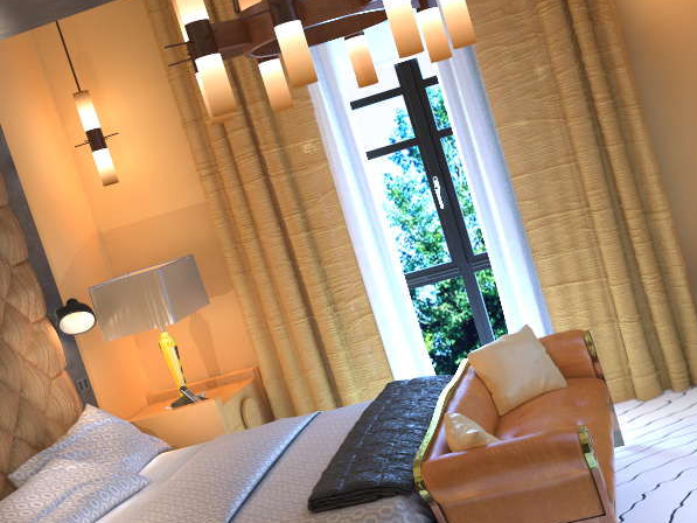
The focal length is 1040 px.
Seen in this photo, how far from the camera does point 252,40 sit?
143 inches

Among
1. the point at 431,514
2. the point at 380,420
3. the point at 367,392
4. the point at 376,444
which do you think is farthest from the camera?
the point at 367,392

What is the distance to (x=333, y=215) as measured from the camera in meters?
5.72

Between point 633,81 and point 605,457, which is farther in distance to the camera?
point 633,81

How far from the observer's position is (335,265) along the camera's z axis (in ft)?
19.0

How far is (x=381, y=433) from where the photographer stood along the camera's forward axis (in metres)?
4.10

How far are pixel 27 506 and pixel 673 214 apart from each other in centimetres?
348

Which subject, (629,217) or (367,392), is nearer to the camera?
(629,217)

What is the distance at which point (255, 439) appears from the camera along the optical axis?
4668mm

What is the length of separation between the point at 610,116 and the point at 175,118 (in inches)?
96.3

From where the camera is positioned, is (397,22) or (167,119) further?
(167,119)

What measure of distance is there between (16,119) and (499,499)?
3564mm

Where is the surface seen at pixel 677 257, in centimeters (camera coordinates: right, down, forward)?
(171, -2, 528)

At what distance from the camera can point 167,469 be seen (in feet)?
16.3

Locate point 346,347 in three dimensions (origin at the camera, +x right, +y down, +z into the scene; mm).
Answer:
(-11, 483, 5835)

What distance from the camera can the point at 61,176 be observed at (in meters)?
6.02

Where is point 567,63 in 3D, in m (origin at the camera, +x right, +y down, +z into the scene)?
(1.12, -1.01, 5.23)

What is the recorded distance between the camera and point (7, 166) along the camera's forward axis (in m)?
5.44

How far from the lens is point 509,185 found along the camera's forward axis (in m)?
5.56

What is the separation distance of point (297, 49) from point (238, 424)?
2847 mm

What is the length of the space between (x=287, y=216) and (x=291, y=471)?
1894 mm

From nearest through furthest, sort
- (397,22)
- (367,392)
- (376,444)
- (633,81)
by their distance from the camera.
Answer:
1. (397,22)
2. (376,444)
3. (633,81)
4. (367,392)

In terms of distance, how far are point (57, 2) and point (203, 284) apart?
13.8ft
